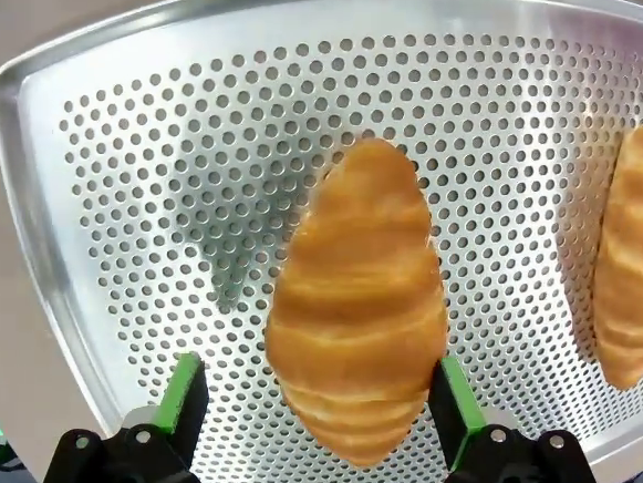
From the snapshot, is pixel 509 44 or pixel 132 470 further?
pixel 509 44

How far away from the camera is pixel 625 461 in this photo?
24.9 cm

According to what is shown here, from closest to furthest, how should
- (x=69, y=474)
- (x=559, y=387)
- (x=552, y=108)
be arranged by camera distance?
(x=69, y=474)
(x=552, y=108)
(x=559, y=387)

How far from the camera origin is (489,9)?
133mm

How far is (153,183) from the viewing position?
0.148 meters

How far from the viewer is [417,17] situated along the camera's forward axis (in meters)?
0.133

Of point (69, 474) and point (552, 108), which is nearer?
point (69, 474)

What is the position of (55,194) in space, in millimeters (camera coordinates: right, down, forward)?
(-114, -21, 146)

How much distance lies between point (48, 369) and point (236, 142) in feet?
0.527

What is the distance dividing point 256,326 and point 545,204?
0.141 meters

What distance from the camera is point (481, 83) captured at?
0.143m

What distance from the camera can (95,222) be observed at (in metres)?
0.151

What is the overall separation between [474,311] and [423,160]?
0.076 meters

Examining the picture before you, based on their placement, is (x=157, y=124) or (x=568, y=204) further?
(x=568, y=204)

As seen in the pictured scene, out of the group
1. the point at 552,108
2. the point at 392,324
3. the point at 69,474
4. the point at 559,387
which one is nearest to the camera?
the point at 69,474

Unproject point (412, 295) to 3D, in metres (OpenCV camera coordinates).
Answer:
(0.030, 0.017, 0.128)

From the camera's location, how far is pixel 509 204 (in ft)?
0.531

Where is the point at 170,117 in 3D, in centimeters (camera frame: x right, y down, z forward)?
(-5.7, -4.7, 14.1)

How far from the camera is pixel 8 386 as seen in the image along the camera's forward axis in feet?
0.582

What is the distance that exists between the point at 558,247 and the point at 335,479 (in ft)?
0.582

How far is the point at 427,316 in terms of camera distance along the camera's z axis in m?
0.131

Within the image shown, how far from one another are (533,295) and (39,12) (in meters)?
0.262

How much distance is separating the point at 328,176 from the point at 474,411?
0.292 ft
